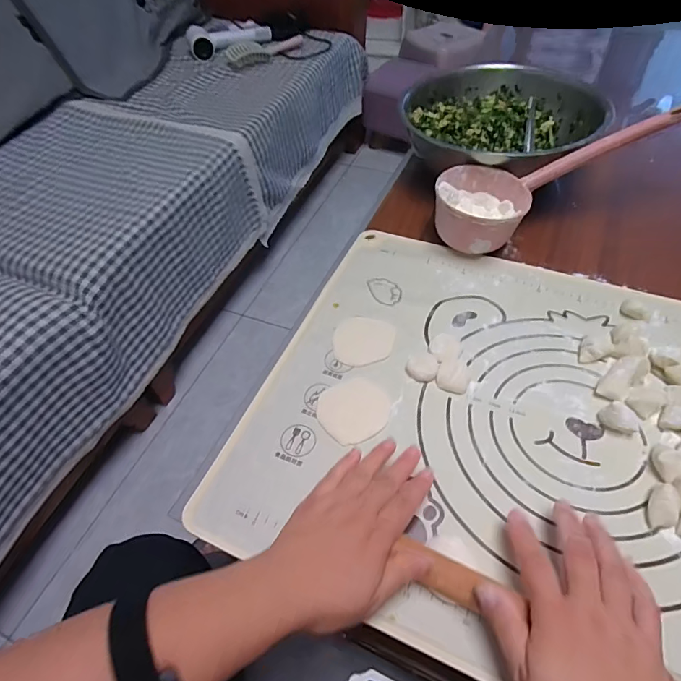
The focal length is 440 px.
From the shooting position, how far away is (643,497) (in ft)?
1.27

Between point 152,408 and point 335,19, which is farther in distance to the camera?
point 335,19

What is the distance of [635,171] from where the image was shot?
71.8 cm

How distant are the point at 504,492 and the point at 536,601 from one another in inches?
4.04

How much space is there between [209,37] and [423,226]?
108.9cm

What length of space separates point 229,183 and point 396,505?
0.86 m

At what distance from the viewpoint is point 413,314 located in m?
0.53

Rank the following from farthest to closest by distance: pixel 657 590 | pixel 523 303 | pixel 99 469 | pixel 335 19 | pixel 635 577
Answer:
pixel 335 19 > pixel 99 469 > pixel 523 303 > pixel 657 590 > pixel 635 577

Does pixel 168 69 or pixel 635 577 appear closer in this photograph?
pixel 635 577

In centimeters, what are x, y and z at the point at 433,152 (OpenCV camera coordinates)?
(14.4, -29.1, 68.3)

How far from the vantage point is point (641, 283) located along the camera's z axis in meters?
0.56

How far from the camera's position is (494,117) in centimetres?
72.9

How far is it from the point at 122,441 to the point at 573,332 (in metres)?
0.92

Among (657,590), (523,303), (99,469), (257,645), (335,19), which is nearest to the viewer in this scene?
(257,645)

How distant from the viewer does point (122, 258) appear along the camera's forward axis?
78.8cm

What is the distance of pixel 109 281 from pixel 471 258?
606 millimetres

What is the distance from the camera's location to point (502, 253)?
596 millimetres

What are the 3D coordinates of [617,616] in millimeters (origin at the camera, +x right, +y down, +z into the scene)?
(183, 182, 292)

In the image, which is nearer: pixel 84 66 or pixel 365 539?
pixel 365 539

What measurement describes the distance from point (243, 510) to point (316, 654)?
478 millimetres

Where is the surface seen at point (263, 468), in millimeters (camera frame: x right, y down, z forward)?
(-74, 123, 424)

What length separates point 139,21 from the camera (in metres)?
1.29

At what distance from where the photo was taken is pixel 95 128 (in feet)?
3.50
